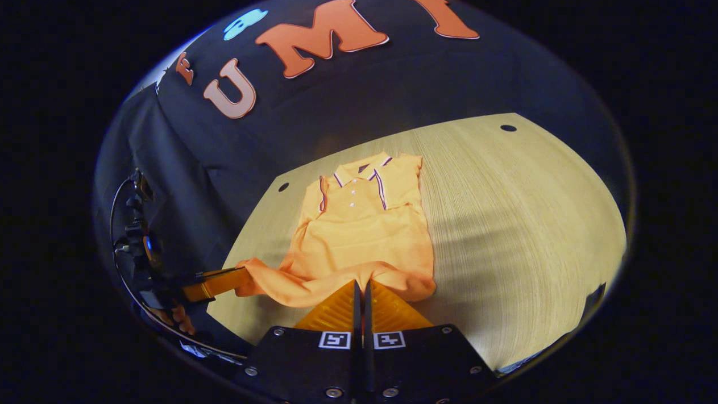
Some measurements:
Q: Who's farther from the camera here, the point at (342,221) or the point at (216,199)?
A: The point at (216,199)
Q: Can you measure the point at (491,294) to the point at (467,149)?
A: 36.3 cm
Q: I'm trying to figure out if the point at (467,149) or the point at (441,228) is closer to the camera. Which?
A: The point at (441,228)
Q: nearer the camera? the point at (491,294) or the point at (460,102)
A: The point at (491,294)
